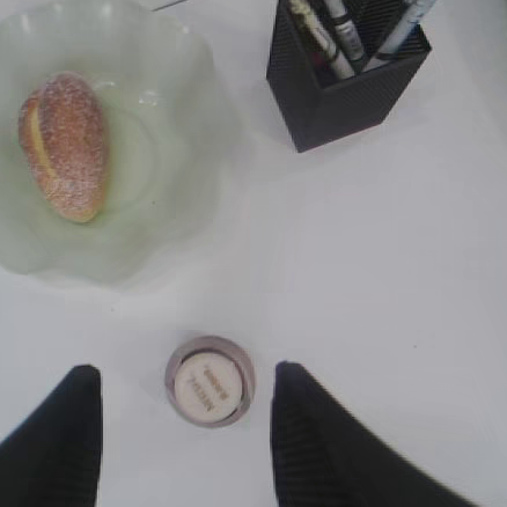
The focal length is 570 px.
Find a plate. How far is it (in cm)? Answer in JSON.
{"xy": [169, 111], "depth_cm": 46.1}
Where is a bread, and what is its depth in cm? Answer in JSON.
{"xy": [64, 141], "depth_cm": 39.7}
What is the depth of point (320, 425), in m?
0.091
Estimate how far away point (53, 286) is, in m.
0.444
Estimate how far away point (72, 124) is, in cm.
39.8
